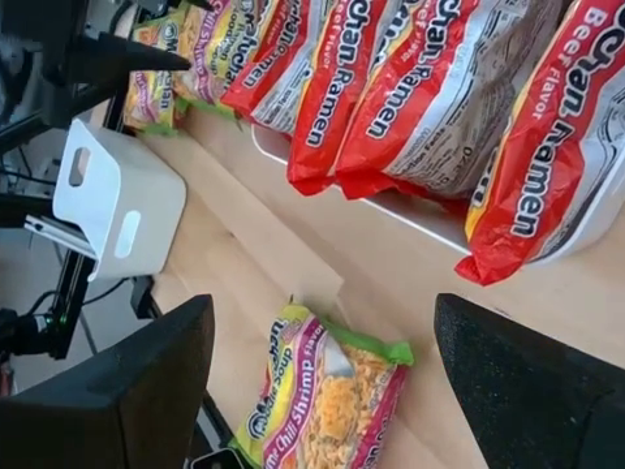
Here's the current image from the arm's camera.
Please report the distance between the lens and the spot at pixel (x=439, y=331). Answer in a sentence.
Along the camera's viewing axis, the spot at pixel (x=439, y=331) is 11cm out.
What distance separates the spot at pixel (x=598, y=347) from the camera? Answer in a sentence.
Measured from the camera, the spot at pixel (x=598, y=347) is 21cm away.
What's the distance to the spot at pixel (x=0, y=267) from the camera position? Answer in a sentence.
The distance between the lens and the spot at pixel (x=0, y=267) is 453cm.
